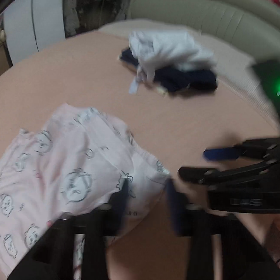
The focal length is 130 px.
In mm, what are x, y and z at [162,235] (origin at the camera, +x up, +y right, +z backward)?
(-108, 24, -119)

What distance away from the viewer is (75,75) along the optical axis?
24.0 cm

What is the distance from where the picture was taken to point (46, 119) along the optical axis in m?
0.169

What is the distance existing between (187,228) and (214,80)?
24.7 centimetres

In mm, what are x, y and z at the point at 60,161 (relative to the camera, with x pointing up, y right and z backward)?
(-25, -94, -135)

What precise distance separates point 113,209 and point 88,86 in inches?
8.21

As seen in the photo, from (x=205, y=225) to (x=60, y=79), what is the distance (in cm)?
33.2

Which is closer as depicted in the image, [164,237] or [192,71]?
[164,237]

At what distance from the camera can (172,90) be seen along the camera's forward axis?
0.206 metres

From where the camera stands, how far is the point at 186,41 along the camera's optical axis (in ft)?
0.569

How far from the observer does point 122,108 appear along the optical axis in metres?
0.183

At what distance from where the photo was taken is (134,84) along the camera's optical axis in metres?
0.215

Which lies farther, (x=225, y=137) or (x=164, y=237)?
(x=225, y=137)

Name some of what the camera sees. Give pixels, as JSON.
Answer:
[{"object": "peach bed sheet", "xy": [171, 124]}, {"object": "padded headboard", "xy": [235, 23]}]

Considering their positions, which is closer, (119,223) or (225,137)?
(119,223)

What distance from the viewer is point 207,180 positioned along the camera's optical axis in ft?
0.350

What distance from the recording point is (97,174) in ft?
0.417

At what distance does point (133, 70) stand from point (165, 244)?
29.5 cm
